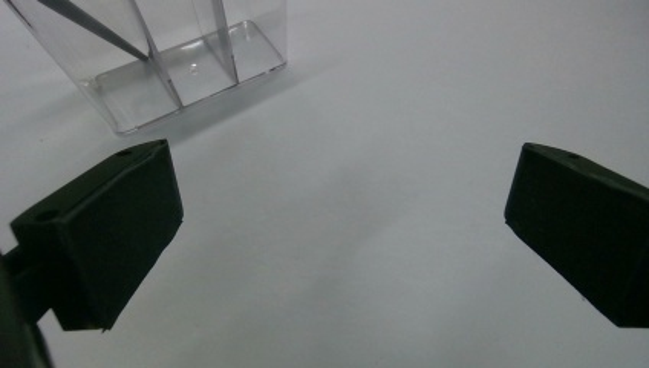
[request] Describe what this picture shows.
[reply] A see-through divided container stands on a plain white surface, with the two dark jaws of a gripper reaching in from the left and right.
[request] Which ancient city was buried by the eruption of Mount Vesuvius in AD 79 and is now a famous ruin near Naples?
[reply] The city was Pompeii.
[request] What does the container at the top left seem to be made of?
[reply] It seems to be made of clear plastic.
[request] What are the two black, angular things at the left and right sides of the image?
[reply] They are the fingers of the gripper that the camera is mounted on.
[request] Using depth, how far is the spot at (348,259) from the spot at (600,250)? (Unit: cm) No need to be exact.
[reply] 13 cm
[request] Measure the straight-line distance from the spot at (547,275) to the spot at (326,123). (Unit: cm) No need to be exact.
[reply] 16 cm
[request] Next, the distance between the spot at (98,29) and the spot at (470,276). (Unit: cm) No need to be exact.
[reply] 23 cm
